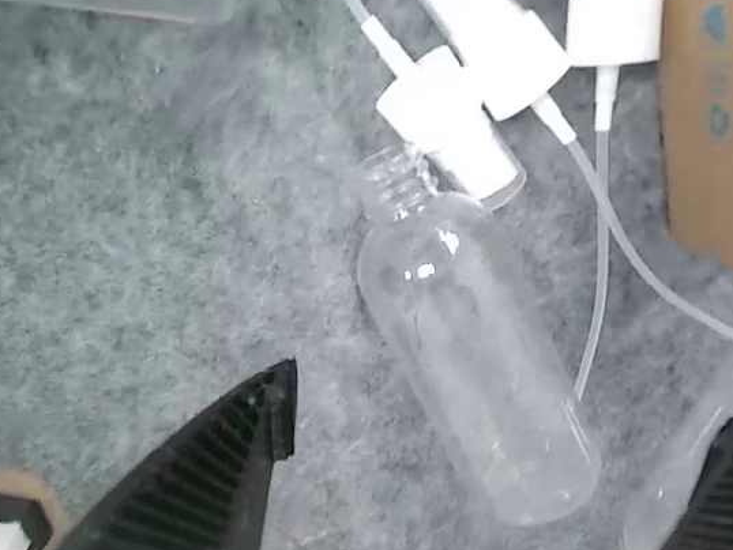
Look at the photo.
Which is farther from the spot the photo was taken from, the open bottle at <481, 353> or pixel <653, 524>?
pixel <653, 524>
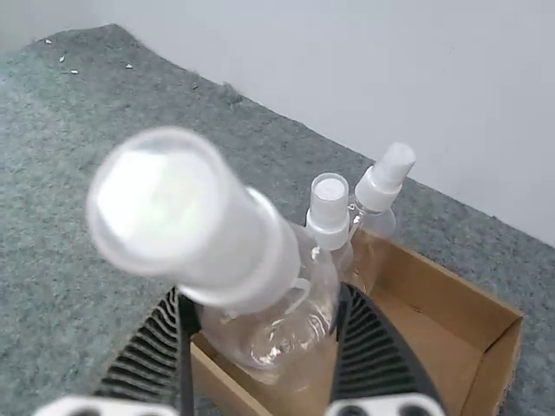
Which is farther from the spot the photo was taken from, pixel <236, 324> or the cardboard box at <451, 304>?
cardboard box at <451, 304>
